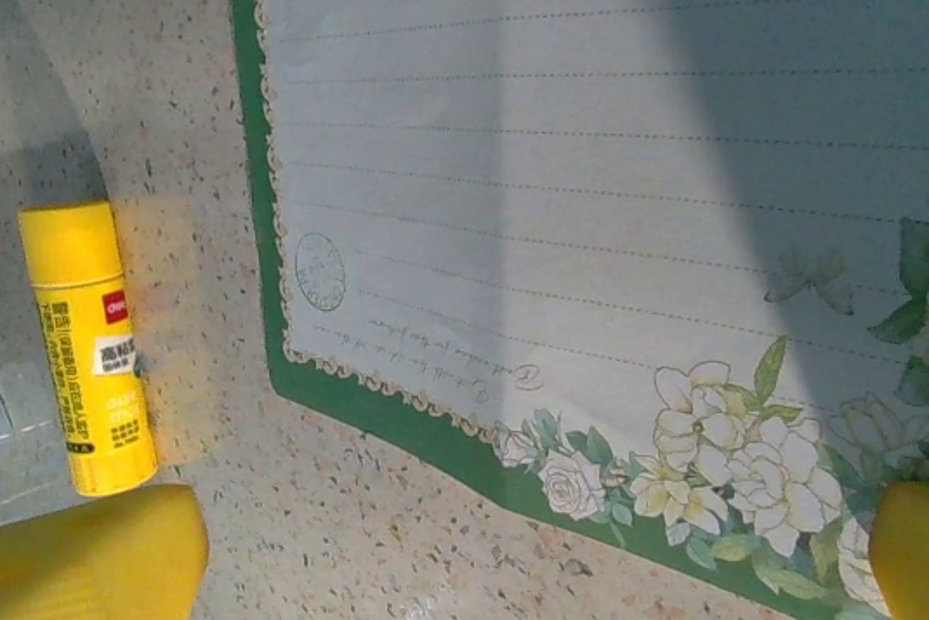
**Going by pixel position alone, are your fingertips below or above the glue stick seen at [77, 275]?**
In the picture, the fingertips are below the glue stick seen at [77, 275].

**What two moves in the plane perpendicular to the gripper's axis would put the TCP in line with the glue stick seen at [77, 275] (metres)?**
It's 0.143 m to the left and 0.024 m down in the gripper's frame.

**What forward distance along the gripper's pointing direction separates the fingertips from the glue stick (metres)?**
Roughly 0.119 m.

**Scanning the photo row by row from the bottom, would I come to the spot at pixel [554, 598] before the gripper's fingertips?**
Yes.

